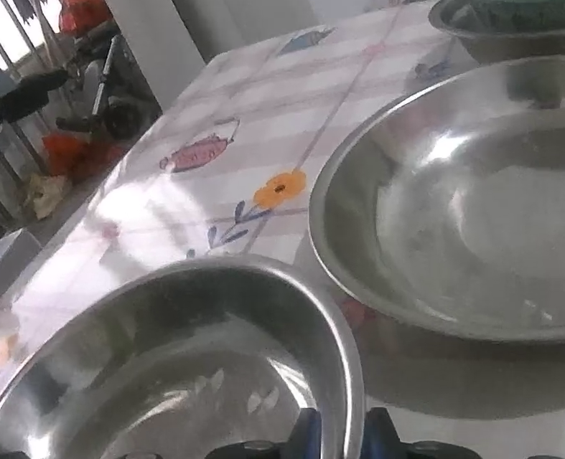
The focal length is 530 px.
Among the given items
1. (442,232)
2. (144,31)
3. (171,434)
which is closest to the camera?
(171,434)

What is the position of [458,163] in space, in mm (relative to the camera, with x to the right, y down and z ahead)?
(87, -34, 259)

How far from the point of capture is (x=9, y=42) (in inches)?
89.87

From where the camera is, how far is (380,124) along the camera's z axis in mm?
269

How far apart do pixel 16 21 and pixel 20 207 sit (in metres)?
0.94

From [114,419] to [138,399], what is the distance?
0.045 feet

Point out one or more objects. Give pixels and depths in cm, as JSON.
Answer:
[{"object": "deeper steel bowl", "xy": [554, 12], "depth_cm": 25.7}]

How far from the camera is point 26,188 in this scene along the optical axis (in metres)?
2.25

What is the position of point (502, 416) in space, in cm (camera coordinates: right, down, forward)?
(6.9, 5.8, 15.1)

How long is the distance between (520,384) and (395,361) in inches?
1.89

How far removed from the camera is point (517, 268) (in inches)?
7.70

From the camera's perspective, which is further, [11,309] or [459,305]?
[11,309]

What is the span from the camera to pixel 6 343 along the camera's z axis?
0.34 meters

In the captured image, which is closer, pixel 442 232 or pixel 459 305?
pixel 459 305

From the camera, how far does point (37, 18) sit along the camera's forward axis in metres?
2.36

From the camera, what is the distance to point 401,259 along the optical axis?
0.722ft

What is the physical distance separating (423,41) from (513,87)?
0.634ft

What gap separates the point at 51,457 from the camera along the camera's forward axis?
192 millimetres
